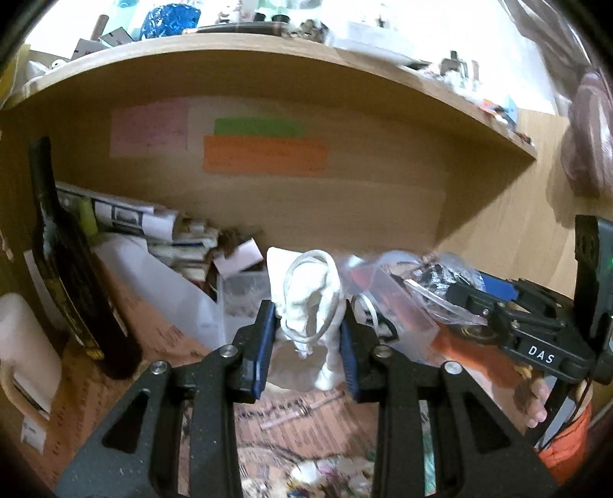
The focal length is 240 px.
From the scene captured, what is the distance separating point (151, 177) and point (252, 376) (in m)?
0.377

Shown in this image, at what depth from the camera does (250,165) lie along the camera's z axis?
0.359m

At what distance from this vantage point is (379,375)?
0.068 metres

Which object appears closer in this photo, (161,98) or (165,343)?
(165,343)

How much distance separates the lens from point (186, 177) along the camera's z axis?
1.103 feet

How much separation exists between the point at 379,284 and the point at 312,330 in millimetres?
297

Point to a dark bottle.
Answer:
(69,276)

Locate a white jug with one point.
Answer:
(23,345)

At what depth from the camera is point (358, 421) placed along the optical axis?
205 mm

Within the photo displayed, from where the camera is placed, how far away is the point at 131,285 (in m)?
0.223

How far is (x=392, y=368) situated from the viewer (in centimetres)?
6.6

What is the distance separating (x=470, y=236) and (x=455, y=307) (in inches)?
14.32

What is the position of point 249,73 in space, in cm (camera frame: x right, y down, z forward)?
(-5.5, -17.0, 17.8)

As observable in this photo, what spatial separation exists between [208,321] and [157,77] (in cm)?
31.5

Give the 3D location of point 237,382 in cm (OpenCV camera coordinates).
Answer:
(-2.3, 4.5, 6.7)

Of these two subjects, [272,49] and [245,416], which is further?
[245,416]

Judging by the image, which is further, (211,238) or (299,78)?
(211,238)

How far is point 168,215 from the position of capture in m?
0.248

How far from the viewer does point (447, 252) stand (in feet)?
1.624
